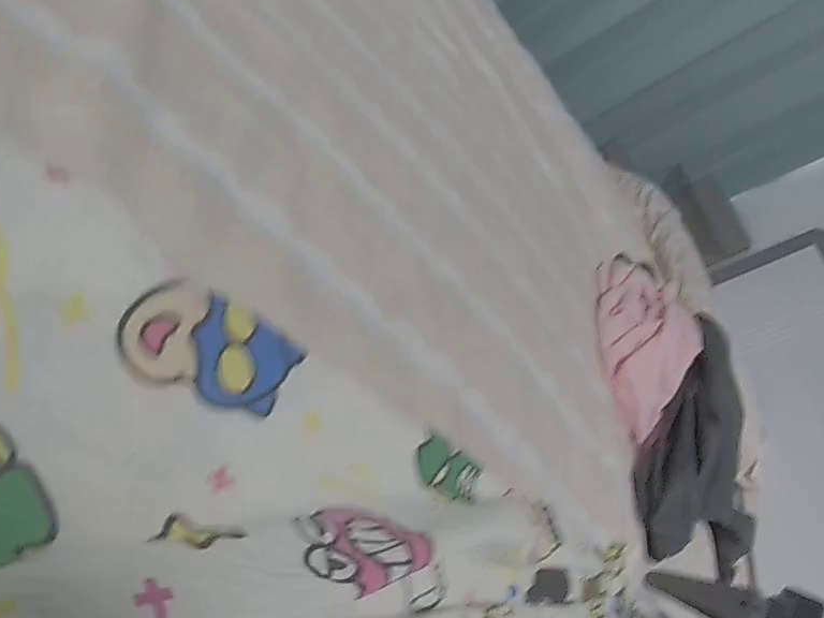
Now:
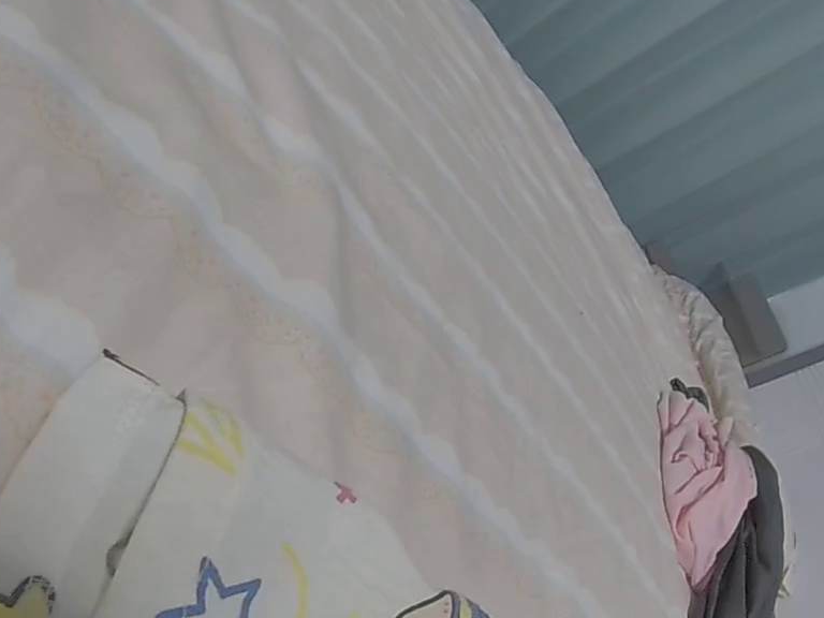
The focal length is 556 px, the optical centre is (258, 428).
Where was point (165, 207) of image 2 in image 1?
out of view
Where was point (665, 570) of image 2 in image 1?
[599, 418]
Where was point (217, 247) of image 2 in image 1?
[1, 8]
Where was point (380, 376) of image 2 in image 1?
[185, 127]
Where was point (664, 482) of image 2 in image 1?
[599, 335]
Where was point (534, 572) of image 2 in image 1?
[397, 349]
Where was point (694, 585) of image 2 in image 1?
[639, 443]
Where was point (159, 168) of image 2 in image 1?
out of view
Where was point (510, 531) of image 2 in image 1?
[361, 302]
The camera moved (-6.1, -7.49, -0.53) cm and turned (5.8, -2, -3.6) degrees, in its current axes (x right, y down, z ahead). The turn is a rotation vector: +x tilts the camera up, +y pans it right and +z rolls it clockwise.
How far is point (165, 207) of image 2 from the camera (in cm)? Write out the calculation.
Match in image 1: out of view, so can't triangulate
Estimated depth ≈ 16.7 cm
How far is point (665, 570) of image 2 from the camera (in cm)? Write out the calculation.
Match in image 1: (599, 418)
Lens distortion: too large to triangulate
Estimated depth ≈ 41.8 cm
